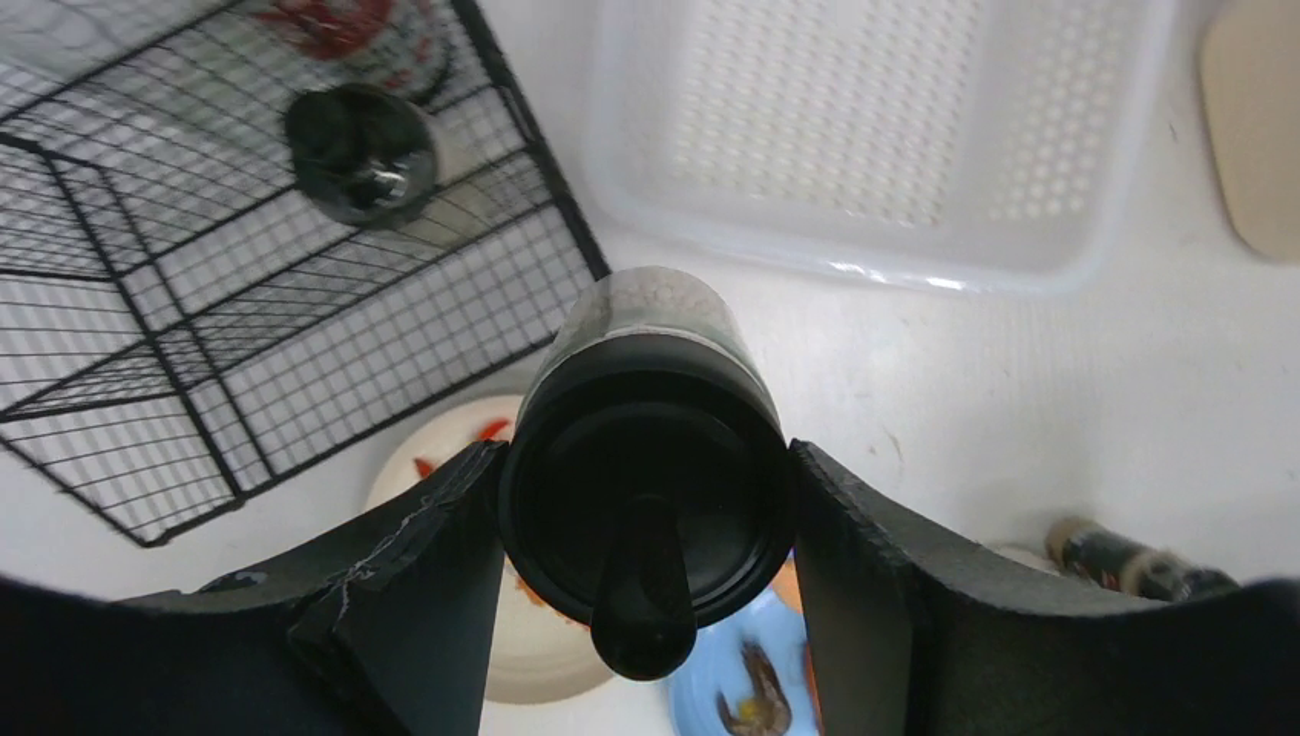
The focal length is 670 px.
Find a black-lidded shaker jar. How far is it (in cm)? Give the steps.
Location: (644, 462)
Edge pixels: (546, 363), (767, 585)
Size in the image = √((767 - 546)² + (585 - 363)²) = 313 px
True size ≈ 6.4 cm
Depth = focal length · true size / size in the image = 670 · 6.4 / 313 = 13.7 cm
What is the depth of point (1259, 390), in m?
0.44
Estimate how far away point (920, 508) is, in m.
0.44
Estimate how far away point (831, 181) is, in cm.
41.8
